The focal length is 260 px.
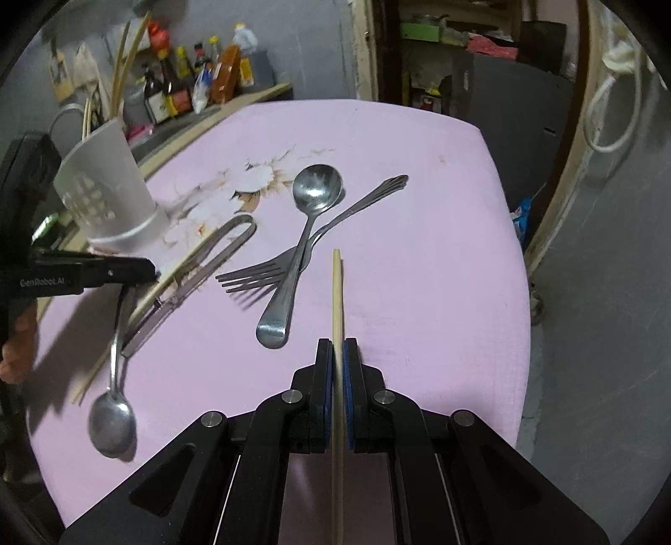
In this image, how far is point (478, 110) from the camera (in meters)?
0.757

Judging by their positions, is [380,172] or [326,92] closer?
[380,172]

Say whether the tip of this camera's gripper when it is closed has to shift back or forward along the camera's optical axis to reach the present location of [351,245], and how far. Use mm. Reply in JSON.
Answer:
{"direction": "forward", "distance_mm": 47}

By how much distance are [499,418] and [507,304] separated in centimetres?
6.8

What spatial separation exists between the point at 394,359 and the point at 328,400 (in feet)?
0.179

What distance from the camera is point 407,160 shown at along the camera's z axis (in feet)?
0.789

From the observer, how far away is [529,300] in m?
0.132

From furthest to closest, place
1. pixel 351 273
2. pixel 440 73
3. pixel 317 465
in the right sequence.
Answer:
pixel 440 73 → pixel 351 273 → pixel 317 465

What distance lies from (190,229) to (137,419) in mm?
166

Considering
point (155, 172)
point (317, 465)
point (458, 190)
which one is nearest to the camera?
point (317, 465)

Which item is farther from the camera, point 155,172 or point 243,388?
point 155,172

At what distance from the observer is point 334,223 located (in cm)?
19.1

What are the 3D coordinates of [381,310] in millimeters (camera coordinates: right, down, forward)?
(27, 17, 142)

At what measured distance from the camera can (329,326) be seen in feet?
0.464

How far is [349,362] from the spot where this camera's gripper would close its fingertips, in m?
0.028

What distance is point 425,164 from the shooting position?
23.3 cm

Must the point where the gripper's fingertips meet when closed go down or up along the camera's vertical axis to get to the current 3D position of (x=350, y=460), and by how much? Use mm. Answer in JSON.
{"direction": "down", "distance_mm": 47}

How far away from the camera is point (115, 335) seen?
0.135 meters

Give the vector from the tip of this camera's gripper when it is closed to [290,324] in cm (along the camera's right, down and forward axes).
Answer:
(-2.5, -1.1, 1.5)

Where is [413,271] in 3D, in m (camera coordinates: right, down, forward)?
(0.050, -0.005, 0.155)

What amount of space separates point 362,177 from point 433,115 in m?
0.238

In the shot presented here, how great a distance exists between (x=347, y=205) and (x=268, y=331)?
0.120 meters

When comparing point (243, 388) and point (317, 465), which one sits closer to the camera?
point (317, 465)

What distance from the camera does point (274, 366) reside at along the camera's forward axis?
131mm

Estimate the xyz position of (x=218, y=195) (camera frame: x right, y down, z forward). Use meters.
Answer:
(-0.116, -0.085, 0.234)

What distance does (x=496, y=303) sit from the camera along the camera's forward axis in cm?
13.3

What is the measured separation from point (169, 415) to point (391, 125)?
0.384m
